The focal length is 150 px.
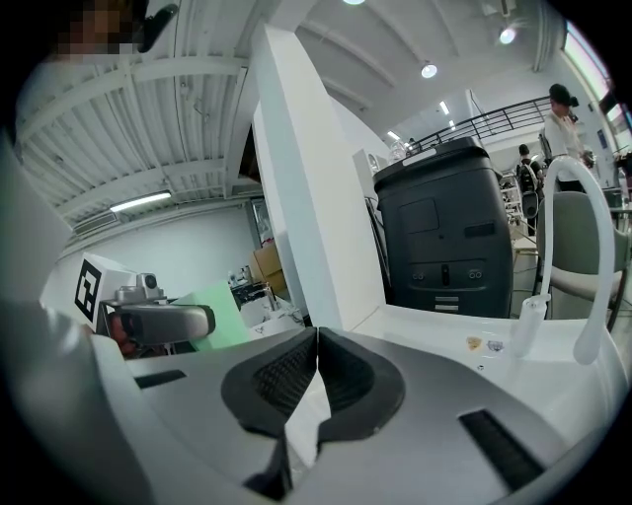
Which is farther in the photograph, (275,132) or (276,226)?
(276,226)

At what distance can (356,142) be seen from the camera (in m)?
2.070

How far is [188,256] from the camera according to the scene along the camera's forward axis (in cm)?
277.3

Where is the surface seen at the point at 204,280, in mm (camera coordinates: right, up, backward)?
(-2608, -611, -2914)

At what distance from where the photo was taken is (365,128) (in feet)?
7.629

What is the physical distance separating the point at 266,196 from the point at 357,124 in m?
2.383

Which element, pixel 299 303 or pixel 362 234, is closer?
pixel 362 234

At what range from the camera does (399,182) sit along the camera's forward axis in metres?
0.544

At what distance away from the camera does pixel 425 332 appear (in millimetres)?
332

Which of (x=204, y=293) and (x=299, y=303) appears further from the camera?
(x=299, y=303)

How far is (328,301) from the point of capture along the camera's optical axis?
0.449 meters

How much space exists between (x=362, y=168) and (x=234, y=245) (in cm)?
316.8

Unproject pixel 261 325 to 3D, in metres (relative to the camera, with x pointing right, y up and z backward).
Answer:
(-0.247, -0.310, -0.582)

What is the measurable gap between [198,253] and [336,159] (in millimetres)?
3746

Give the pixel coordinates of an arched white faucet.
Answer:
[603, 247]

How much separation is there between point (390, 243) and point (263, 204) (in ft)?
6.750

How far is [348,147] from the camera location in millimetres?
498

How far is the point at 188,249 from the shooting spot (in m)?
2.785
